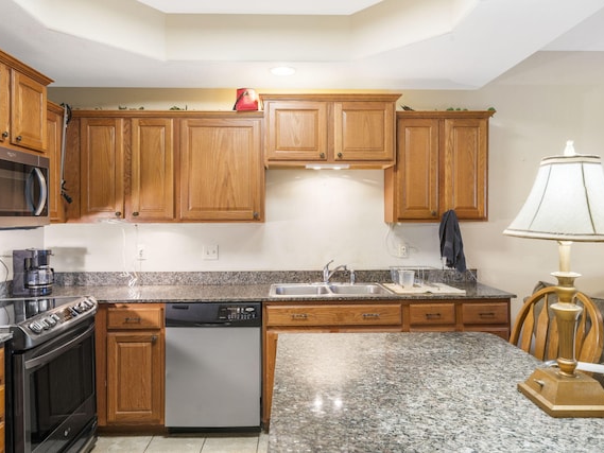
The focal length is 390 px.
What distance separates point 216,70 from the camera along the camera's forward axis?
2767 mm

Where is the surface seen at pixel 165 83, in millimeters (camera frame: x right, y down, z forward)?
(-1064, -1113, 3020)

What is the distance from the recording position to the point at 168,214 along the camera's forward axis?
2.85 m

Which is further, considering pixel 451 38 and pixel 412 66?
pixel 412 66

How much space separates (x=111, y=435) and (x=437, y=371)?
235 centimetres

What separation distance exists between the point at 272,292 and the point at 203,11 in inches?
75.8

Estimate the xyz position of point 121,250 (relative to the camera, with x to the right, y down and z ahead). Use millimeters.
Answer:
(-1449, 196, 3115)

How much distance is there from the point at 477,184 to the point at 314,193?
1244mm

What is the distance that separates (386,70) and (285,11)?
84cm

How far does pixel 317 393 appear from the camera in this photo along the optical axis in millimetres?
1089

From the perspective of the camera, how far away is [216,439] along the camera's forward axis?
2551 mm

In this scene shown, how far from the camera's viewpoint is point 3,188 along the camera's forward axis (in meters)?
2.00

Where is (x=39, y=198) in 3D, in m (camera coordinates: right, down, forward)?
(-1.53, -0.16, 2.26)

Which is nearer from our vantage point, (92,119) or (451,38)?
(451,38)

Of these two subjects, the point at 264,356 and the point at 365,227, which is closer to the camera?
the point at 264,356

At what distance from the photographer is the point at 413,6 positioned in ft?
7.81

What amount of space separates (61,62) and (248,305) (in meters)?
2.05

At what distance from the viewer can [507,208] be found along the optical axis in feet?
10.8

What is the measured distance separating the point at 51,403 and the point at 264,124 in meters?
2.12

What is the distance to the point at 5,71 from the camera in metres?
2.10

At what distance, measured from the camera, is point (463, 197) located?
117 inches
